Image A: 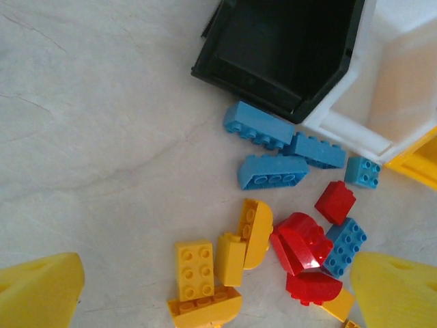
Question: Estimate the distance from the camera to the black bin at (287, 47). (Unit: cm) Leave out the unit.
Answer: 29.9

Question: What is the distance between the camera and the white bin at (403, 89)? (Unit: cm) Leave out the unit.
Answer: 31.1

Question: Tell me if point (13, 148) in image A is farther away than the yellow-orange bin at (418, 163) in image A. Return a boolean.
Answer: False

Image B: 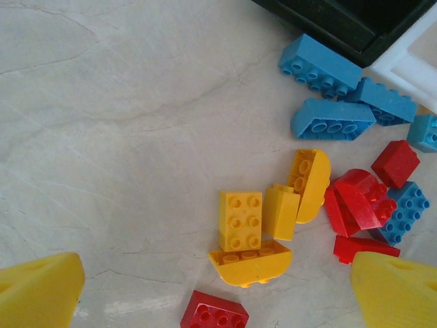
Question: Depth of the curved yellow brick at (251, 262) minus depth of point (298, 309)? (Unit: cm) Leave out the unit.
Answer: -4.9

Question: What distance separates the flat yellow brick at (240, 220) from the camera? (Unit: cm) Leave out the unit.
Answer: 21.4

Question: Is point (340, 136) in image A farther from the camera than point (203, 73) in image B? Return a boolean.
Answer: True

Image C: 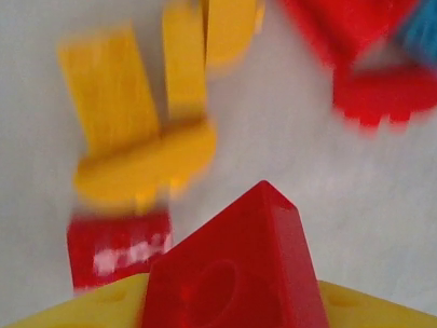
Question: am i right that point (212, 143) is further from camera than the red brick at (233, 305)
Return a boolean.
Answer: True

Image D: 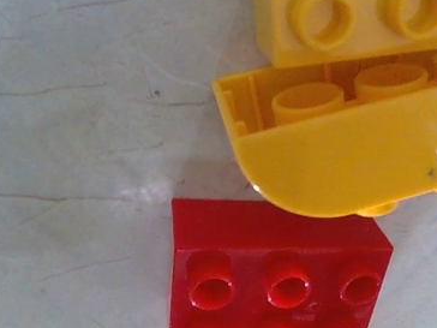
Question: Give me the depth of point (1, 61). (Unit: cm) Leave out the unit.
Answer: 9.3

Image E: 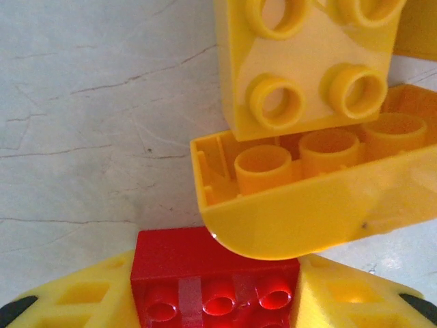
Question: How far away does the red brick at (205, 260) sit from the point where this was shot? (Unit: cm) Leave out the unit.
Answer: 7.6

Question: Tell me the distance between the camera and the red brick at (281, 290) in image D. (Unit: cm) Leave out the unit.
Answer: 9.9

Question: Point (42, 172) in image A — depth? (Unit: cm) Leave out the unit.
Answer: 21.9

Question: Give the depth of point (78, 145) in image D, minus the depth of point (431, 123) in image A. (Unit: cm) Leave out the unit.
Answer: -16.5

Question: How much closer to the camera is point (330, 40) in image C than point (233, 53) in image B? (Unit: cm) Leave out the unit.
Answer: 4.9

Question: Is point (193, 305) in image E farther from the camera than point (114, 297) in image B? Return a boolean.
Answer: False

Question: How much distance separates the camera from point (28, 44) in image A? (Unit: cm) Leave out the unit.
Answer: 22.0

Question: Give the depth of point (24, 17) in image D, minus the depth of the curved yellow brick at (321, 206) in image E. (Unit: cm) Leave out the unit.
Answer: 3.9

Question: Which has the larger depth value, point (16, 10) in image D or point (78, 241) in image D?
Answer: point (78, 241) in image D

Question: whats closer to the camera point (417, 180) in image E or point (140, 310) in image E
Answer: point (417, 180) in image E

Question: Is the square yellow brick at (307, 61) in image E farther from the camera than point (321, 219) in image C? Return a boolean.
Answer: False

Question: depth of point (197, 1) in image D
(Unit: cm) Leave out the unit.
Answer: 9.1

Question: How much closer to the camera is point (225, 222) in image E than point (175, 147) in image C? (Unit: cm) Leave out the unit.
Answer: 12.8

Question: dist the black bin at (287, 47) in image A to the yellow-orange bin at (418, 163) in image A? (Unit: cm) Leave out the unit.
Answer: 20.3

